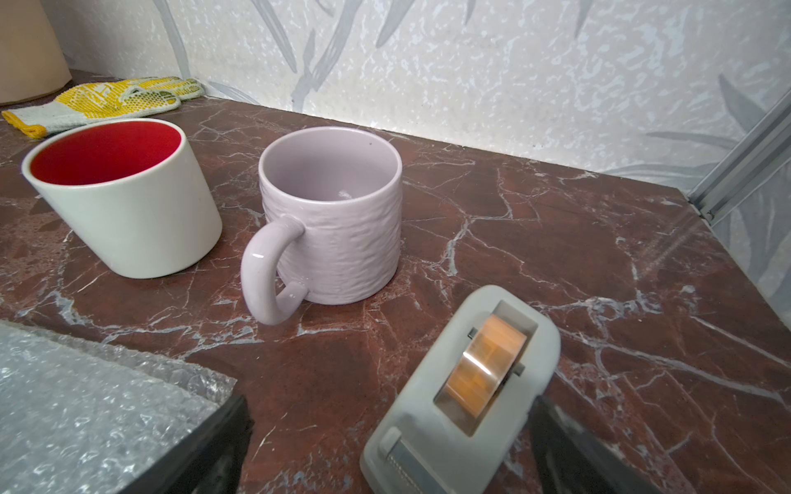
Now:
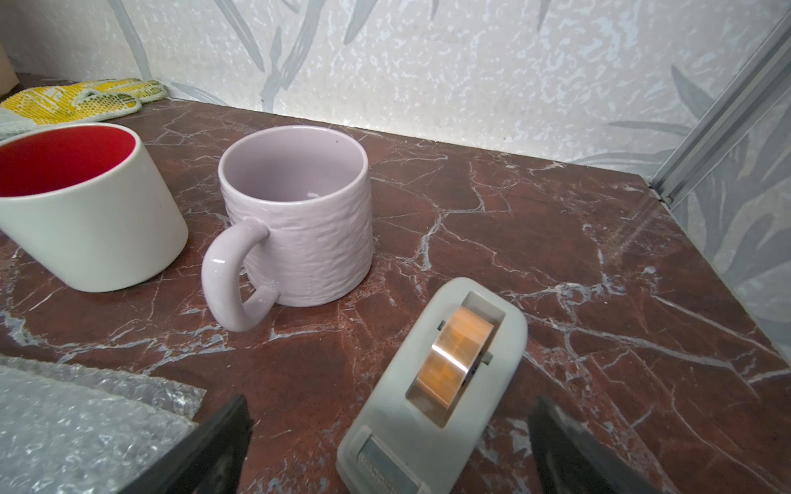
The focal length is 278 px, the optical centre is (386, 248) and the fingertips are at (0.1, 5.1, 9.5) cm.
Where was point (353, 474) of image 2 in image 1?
[380, 475]
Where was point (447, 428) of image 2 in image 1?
[475, 437]
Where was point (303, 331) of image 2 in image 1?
[329, 328]
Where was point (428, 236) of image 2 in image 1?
[454, 241]
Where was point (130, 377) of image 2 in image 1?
[168, 361]
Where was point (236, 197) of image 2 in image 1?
[275, 194]
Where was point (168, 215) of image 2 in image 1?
[205, 208]
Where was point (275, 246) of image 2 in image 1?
[309, 243]
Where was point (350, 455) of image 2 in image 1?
[378, 455]
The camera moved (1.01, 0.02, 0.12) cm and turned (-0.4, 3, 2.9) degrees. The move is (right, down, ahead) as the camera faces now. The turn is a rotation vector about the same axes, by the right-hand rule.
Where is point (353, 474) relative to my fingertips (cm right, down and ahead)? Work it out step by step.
Match in image 1: (380, 475)
Lens distortion: small
Without the rotation = (380, 475) rotated by (0.4, -3, -2.9) degrees = (377, 472)
Parallax in x = 377 - 353 = 24 px
Pixels from centre = 377 - 386 = -9 px
Depth = (focal length * move right - pixels from centre * move ahead) / parallax = (278 * 1.01 - (-9) * 0.12) / 24 = (280.78 - (-1.08)) / 24 = 281.86 / 24 = 11.7 cm
Right of the camera ≈ -1.4 cm
Down from the camera ≈ 8.9 cm
From the fingertips = (right, down, depth) - fingertips = (-1.4, 8.9, 11.7) - (0.1, 5.1, 9.5) = (-1.5, 3.8, 2.2) cm
Between the fingers? no
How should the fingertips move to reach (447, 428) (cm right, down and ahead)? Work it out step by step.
Match in image 1: (475, 437)
Lens distortion: small
Without the rotation = (475, 437) rotated by (0.4, -3, -2.9) degrees = (468, 427)
Parallax in x = 468 - 447 = 21 px
Pixels from centre = 468 - 386 = 82 px
Depth = (focal length * move right - pixels from centre * move ahead) / parallax = (278 * 1.01 - 82 * 0.12) / 21 = (280.78 - 9.84) / 21 = 270.94 / 21 = 12.9 cm
Right of the camera ≈ 2.9 cm
Down from the camera ≈ 7.8 cm
From the fingertips = (right, down, depth) - fingertips = (2.9, 7.8, 12.9) - (0.1, 5.1, 9.5) = (2.8, 2.7, 3.4) cm
Between the fingers? no
